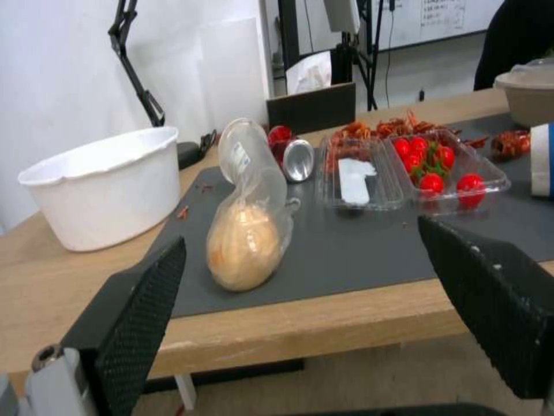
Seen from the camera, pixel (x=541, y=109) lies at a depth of 46.4 centimetres.
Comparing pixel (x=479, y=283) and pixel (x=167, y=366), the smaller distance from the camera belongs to pixel (x=479, y=283).
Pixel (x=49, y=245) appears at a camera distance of 44.9 centimetres.
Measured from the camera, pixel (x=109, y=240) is 40.3 centimetres away.
